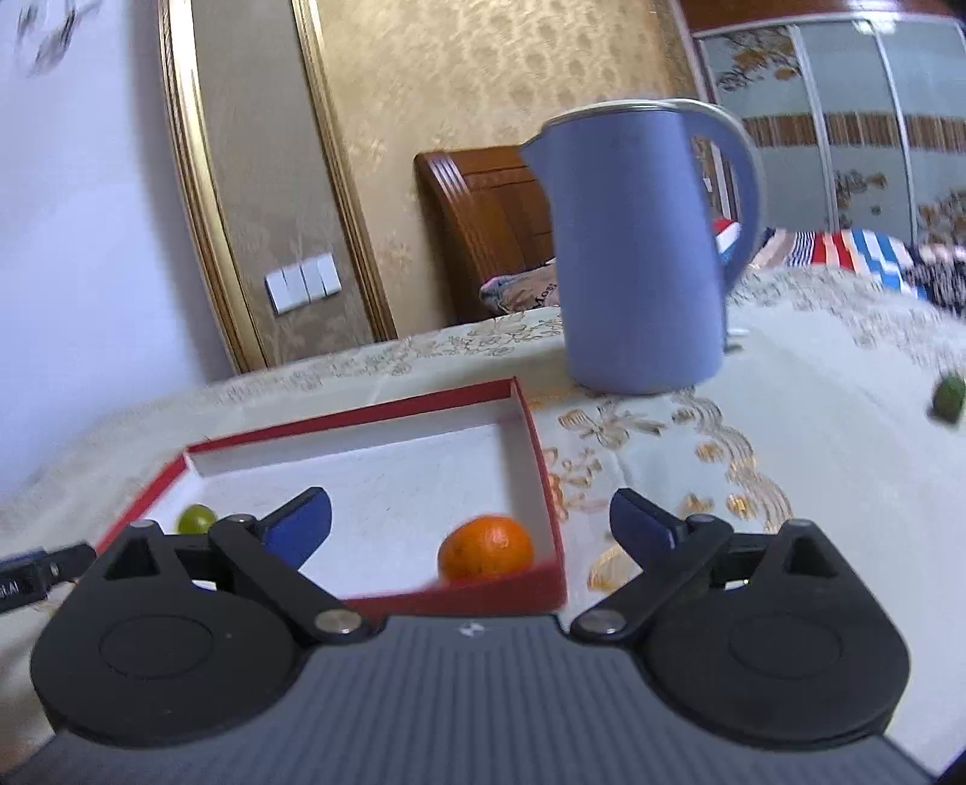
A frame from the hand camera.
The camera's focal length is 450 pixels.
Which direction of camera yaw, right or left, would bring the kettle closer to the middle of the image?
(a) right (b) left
a
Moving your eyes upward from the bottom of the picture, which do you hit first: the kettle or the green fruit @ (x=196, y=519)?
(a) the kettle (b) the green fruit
b
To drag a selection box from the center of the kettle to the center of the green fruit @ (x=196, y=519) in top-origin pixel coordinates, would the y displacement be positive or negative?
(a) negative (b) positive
b
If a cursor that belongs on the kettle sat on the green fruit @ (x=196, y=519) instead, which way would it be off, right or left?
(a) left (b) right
a
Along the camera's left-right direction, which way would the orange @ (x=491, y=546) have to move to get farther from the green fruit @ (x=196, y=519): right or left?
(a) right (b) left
a
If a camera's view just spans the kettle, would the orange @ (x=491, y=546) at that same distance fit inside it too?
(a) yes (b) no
a
